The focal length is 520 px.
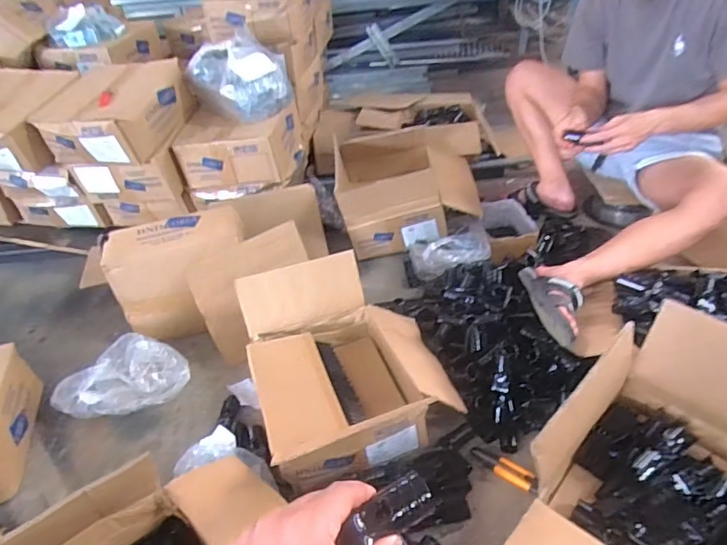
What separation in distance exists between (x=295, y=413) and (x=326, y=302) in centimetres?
29.8

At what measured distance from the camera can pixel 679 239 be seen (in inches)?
43.32

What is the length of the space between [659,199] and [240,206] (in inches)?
45.14

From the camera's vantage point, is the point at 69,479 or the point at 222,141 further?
the point at 222,141

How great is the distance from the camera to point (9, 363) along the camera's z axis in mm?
1158

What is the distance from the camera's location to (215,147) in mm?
1390

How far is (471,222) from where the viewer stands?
150.5 centimetres

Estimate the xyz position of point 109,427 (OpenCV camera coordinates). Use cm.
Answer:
(-55.3, 33.7, 112.2)

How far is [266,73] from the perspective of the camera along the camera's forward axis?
1444 millimetres

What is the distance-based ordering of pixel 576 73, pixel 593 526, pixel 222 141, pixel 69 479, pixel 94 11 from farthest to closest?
1. pixel 94 11
2. pixel 576 73
3. pixel 222 141
4. pixel 69 479
5. pixel 593 526

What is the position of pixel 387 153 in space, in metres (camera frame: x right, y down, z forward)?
(0.077, -0.384, 1.663)

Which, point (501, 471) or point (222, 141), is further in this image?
point (222, 141)

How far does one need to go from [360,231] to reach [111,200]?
2.527 ft

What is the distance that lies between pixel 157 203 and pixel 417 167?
811mm

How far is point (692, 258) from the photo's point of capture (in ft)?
4.304

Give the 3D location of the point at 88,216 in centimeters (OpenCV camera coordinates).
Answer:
(-87.2, -17.8, 163.9)

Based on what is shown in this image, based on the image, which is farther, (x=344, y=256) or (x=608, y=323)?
(x=344, y=256)

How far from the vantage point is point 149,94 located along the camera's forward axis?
56.39 inches

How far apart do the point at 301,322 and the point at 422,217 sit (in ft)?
1.655

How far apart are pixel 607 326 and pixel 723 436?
0.260 meters

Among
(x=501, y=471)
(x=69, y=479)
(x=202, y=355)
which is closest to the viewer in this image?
(x=501, y=471)

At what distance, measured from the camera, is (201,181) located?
1500 millimetres

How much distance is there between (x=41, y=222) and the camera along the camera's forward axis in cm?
166.8
